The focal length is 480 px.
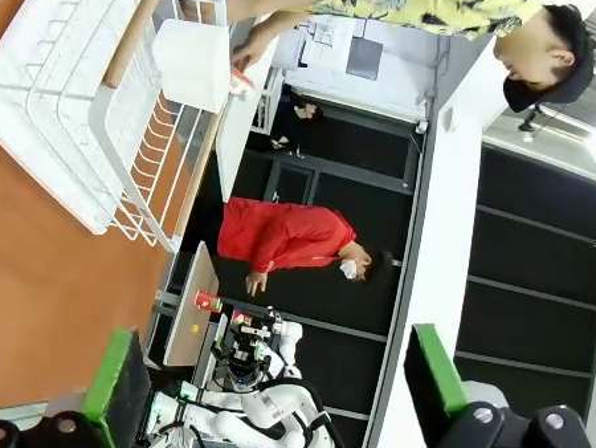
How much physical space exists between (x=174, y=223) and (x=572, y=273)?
3738 millimetres

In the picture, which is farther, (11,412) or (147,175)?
(147,175)

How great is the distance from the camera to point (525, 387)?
3515 millimetres

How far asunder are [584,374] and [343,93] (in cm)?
323.0

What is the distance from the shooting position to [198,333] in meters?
2.212

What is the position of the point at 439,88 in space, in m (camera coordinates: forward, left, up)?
(3.727, -1.169, 1.102)

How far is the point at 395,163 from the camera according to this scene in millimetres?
3964

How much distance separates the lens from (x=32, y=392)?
568 millimetres

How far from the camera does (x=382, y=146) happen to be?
3.995 m

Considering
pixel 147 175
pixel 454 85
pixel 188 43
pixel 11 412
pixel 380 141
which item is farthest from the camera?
pixel 380 141

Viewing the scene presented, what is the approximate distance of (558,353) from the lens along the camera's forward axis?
357.7 cm

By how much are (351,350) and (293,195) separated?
131.6 centimetres

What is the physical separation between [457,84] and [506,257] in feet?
4.887

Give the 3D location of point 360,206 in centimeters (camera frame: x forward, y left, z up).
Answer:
(387.8, -51.2, 14.3)

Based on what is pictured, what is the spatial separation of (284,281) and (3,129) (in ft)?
10.983

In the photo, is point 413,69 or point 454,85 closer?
point 454,85

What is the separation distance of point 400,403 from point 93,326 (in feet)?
10.085

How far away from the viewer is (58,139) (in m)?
0.519

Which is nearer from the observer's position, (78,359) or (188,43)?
(188,43)

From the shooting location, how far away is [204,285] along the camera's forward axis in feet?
7.261

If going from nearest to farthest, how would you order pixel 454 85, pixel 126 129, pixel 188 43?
pixel 188 43 < pixel 126 129 < pixel 454 85

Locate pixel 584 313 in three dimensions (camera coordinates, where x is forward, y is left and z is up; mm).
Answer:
(3661, -2524, -800)

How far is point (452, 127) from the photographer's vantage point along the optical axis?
12.554 feet
